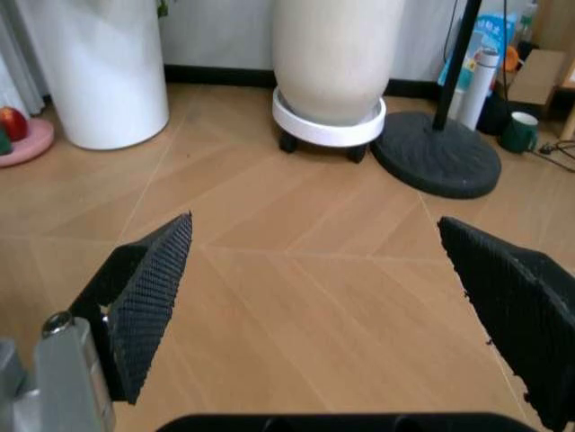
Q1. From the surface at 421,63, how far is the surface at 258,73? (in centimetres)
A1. approximately 75.0 centimetres

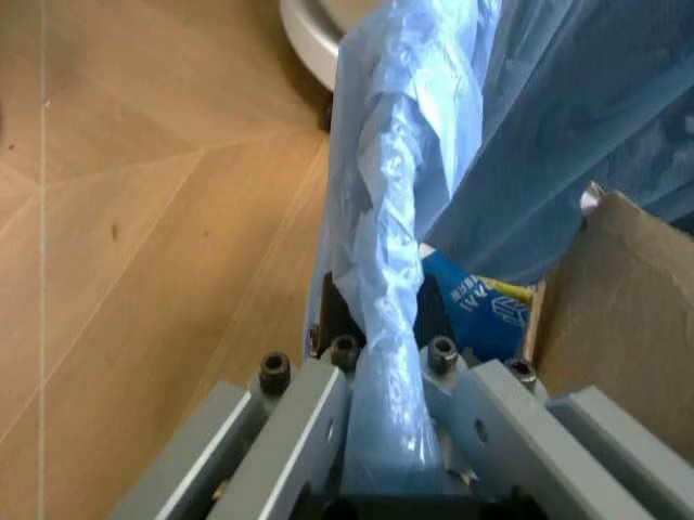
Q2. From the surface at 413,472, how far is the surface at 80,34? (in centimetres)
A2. approximately 70.8 centimetres

